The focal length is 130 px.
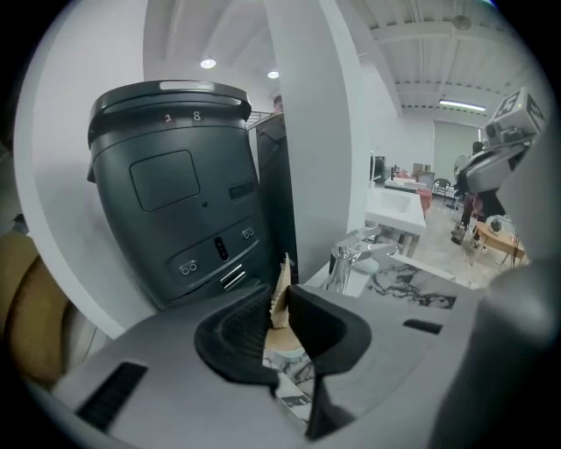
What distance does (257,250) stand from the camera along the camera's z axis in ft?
1.78

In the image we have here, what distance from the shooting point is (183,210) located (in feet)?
1.01

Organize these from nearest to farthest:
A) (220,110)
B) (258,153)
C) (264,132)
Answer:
(220,110) < (264,132) < (258,153)

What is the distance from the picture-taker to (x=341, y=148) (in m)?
0.32

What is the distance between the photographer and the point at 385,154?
11.289 ft

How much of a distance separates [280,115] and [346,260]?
0.76 m

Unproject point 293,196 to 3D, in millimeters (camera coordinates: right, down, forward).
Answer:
(59, -109, 552)

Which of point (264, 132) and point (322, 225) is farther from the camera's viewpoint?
point (264, 132)

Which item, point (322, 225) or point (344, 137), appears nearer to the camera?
point (344, 137)

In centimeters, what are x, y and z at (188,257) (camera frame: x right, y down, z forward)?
(-26.6, 10.3, 33.8)

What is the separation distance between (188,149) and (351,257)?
459mm

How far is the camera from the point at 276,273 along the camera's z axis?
708 mm

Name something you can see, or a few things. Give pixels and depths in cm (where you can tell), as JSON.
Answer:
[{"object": "tall dark bin", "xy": [188, 188], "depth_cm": 30.9}, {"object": "tan paper cup", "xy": [282, 274]}, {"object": "chrome faucet", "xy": [351, 255], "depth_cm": 22.0}]

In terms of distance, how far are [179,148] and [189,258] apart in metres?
0.31

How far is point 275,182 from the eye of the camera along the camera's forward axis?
78.8 centimetres

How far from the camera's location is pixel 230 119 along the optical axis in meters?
0.36

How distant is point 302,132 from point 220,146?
271mm

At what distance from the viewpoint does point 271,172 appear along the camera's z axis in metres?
0.78
